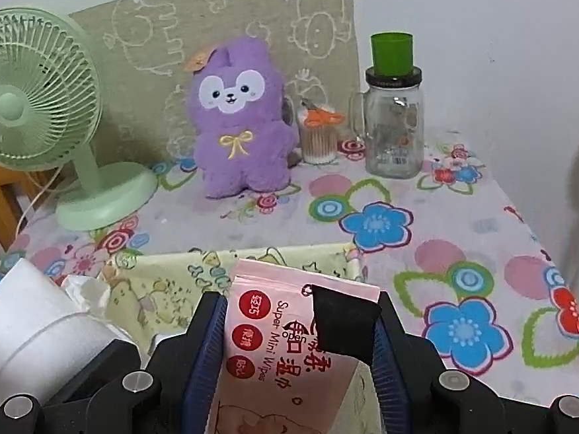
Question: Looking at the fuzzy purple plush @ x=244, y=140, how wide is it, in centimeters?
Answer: Roughly 12.5 cm.

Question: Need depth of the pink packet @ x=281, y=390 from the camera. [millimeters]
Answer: Roughly 108 mm.

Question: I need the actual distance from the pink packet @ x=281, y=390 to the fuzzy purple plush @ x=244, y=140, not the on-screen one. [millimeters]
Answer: Roughly 437 mm.

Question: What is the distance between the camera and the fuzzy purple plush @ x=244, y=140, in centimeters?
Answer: Roughly 52.0 cm.

